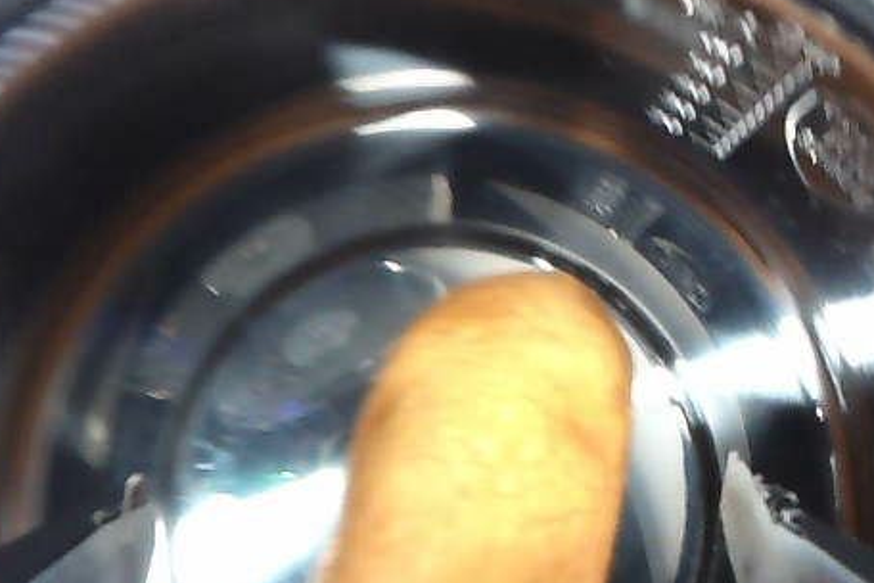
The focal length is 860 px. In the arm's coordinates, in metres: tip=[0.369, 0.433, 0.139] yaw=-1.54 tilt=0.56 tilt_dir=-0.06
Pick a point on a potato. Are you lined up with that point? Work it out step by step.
Potato: pixel (480, 491)
Going straight down, the gripper lands at: (442, 501)
Error right in the picture ≈ 0.006 m
Error up in the picture ≈ 0.001 m
Picture right, in the arm's axes = (cos(yaw), sin(yaw)) = (cos(-1.54), sin(-1.54)) = (0.031, -1.000)
Picture up, in the arm's axes = (-sin(yaw), cos(yaw)) = (1.000, 0.031)
Move = error right × picture right + error up × picture up = 0.006 × (0.031, -1.000) + 0.001 × (1.000, 0.031) = (0.001, -0.006) m
Target = tip + move = (0.369, 0.433) + (0.001, -0.006) = (0.370, 0.427) m
Length of the move = √(0.001² + (-0.006)²) = 0.006 m
Lined up (within 0.02 m)? 0.006 < 0.02, so yes
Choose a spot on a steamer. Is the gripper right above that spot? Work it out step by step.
Steamer: pixel (815, 321)
Going straight down, the gripper lands at: (442, 501)
Error right in the picture ≈ 0.078 m
Error up in the picture ≈ 0.037 m
Picture right, in the arm's axes = (cos(yaw), sin(yaw)) = (cos(-1.54), sin(-1.54)) = (0.031, -1.000)
Picture up, in the arm's axes = (-sin(yaw), cos(yaw)) = (1.000, 0.031)
Move = error right × picture right + error up × picture up = 0.078 × (0.031, -1.000) + 0.037 × (1.000, 0.031) = (0.039, -0.077) m
Target = tip + move = (0.369, 0.433) + (0.039, -0.077) = (0.408, 0.356) m
Length of the move = √(0.039² + (-0.077)²) = 0.086 m
Lined up (within 0.02 m)? 0.086 ≥ 0.02, so no
